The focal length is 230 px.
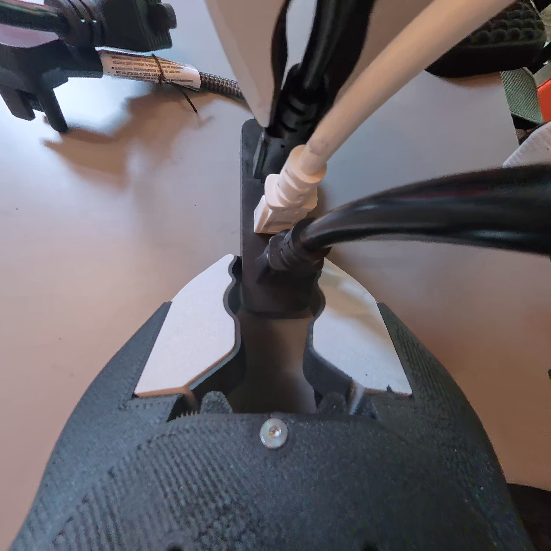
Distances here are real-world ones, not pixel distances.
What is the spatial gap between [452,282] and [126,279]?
225mm

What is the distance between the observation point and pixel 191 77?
15.4cm

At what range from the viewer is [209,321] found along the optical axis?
0.274 ft

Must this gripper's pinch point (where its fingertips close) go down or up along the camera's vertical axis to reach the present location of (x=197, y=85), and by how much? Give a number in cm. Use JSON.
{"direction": "up", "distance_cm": 12.1}

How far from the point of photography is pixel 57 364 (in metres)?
0.12

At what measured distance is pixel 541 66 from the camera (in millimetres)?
482

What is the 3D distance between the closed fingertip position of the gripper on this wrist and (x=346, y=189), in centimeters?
8.3

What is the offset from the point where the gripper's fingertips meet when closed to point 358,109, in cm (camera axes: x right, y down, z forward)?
(2.1, -3.3, -8.6)

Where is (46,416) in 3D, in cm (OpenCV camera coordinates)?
(-11.2, 6.9, 11.3)

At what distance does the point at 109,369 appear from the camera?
6.7 cm

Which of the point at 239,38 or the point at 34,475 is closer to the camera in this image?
the point at 239,38

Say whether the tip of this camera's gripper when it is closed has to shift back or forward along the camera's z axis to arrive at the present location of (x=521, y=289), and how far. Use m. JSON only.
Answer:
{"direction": "forward", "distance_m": 0.044}

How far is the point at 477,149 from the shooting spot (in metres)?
0.21

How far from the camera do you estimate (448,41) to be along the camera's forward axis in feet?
0.14

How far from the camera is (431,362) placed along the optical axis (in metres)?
0.07

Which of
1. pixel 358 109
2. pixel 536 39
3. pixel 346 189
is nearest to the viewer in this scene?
pixel 358 109

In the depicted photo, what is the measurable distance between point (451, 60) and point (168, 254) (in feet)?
0.97

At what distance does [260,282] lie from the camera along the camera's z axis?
11.9 centimetres

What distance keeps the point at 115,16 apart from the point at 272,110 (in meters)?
0.12

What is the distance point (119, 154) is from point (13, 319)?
0.353ft

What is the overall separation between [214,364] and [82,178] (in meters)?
0.15

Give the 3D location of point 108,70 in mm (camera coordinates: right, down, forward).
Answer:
(-97, -120, 135)

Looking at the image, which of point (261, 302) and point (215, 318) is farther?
point (261, 302)

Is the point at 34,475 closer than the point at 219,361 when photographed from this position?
No

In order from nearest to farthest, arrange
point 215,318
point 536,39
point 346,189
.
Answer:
point 215,318, point 346,189, point 536,39

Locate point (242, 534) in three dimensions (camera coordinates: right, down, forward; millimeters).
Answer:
(-5, 42, 38)

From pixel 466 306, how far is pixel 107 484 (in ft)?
0.72
